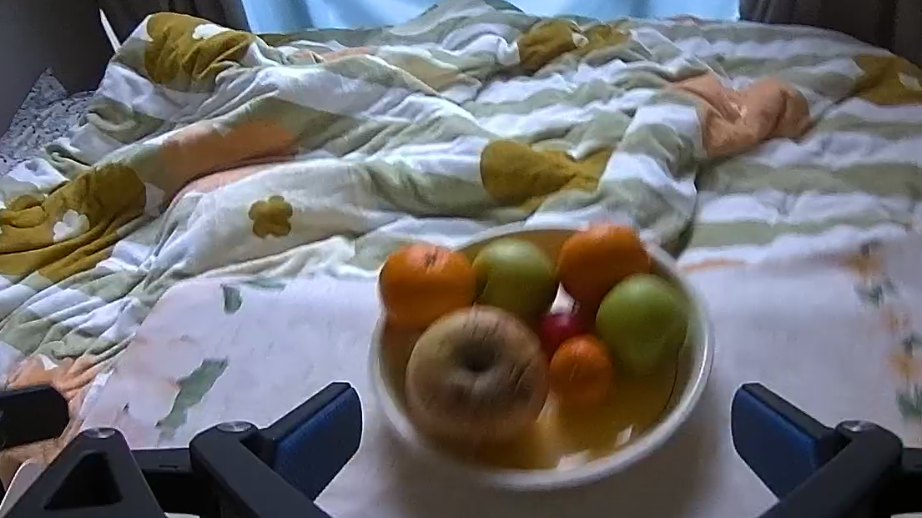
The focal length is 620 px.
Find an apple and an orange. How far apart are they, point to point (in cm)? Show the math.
Apple: pixel (642, 323), depth ~ 33.7 cm
Orange: pixel (429, 282), depth ~ 34.3 cm
Difference across the image ~ 11.9 cm
Depth difference = 34.3 - 33.7 = 0.6 cm
Straight-line distance = sqrt(difference across the image**2 + depth difference**2) = sqrt(11.9**2 + 0.6**2) = 11.9 cm
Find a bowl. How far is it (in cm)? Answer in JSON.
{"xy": [591, 440], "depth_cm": 32.6}
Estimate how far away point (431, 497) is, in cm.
31.1
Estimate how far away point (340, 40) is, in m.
1.301
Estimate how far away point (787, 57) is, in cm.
108.4
